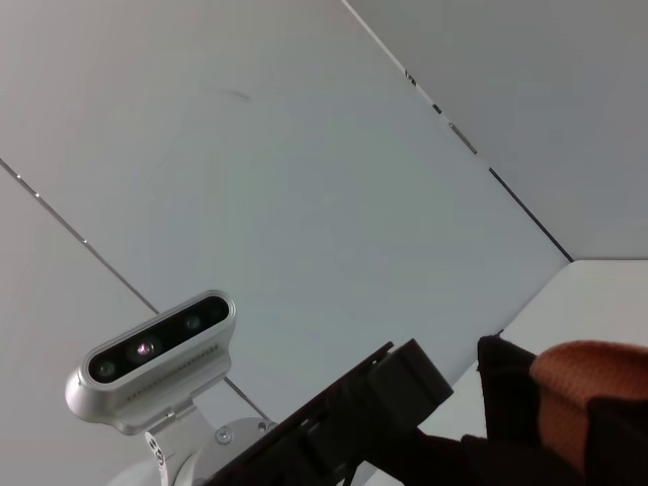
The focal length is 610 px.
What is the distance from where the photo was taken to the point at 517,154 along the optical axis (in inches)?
28.31

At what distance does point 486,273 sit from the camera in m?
0.789

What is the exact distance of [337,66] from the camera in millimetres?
744

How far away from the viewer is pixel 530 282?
2.626 ft

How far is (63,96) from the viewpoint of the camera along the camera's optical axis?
67.1 centimetres

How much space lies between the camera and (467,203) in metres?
0.784

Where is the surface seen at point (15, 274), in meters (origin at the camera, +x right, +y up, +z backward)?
(-0.336, -0.032, -0.661)

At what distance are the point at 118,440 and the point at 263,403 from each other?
16.3 centimetres

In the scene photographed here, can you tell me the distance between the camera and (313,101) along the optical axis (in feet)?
2.418

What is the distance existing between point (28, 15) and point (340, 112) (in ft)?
1.166

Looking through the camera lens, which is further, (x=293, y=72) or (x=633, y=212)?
(x=293, y=72)

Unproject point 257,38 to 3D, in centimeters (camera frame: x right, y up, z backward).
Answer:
(-8.5, 24.0, -72.0)

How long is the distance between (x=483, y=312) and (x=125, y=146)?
0.478 metres

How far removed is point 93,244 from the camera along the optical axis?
0.680 metres

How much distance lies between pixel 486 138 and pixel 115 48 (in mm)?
439

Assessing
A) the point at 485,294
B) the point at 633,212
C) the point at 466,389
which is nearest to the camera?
the point at 633,212

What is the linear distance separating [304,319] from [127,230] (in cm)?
22.7

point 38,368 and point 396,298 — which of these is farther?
point 396,298

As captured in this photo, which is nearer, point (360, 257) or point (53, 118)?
point (53, 118)

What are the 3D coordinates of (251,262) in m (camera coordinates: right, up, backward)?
(-0.093, -0.021, -0.721)

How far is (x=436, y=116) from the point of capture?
2.539ft

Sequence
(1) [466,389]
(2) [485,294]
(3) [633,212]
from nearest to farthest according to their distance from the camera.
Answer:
(3) [633,212] → (1) [466,389] → (2) [485,294]

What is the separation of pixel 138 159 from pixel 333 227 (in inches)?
9.35
